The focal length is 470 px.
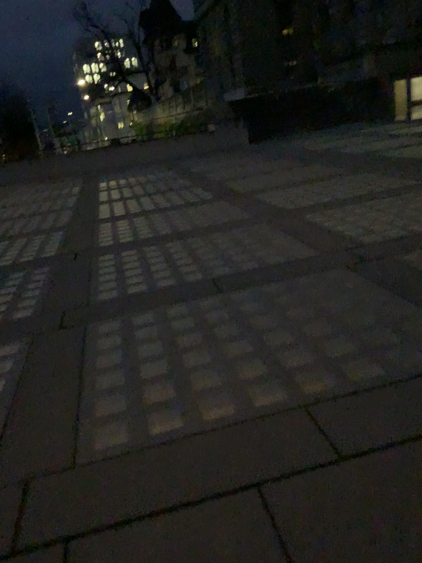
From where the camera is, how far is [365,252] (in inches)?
172

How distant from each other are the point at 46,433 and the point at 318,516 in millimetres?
1423

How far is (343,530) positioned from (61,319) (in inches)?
113

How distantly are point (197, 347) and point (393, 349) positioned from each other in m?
1.20

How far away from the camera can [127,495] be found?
1901mm

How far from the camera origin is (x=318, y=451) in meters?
1.99

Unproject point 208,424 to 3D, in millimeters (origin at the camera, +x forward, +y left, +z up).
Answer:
(2275, 6, -724)

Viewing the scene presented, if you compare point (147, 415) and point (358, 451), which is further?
point (147, 415)

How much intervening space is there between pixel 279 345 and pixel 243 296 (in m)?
0.90

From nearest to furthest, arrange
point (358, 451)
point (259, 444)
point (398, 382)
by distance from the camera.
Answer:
point (358, 451) → point (259, 444) → point (398, 382)

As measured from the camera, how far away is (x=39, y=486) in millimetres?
2021

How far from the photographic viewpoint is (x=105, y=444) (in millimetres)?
2244

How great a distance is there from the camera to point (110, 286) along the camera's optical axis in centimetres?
449

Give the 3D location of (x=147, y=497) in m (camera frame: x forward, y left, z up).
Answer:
(1.88, 0.25, -0.89)

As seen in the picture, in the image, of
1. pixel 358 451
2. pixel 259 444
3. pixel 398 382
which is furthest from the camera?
pixel 398 382

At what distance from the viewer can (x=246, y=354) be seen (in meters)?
2.90

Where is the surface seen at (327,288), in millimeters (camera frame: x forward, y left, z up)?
(3721, -934, -101)

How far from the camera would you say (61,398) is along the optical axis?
106 inches

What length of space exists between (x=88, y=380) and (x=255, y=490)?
4.58ft

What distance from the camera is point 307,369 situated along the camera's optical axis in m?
2.63

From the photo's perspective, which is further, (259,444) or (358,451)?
(259,444)

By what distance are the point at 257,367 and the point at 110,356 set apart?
1023mm
